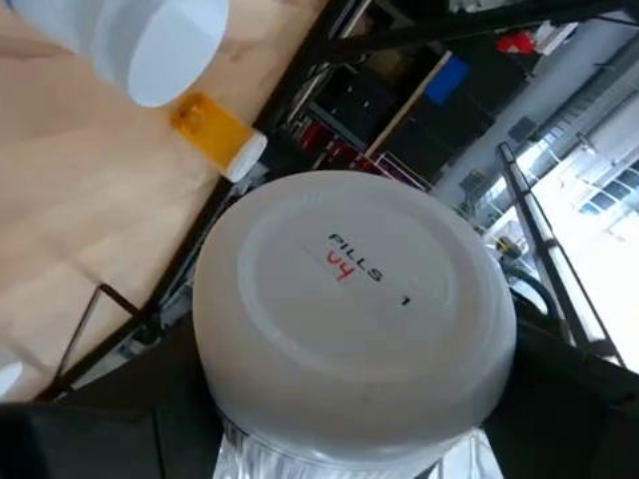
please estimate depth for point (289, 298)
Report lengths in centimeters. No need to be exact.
approx. 7 centimeters
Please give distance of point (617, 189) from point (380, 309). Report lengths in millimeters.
approx. 4590 millimeters
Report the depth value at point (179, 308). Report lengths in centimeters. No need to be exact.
approx. 76 centimeters
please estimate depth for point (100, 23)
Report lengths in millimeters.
approx. 96 millimeters
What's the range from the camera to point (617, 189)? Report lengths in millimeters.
approx. 3842 millimeters
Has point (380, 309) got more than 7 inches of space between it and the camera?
no
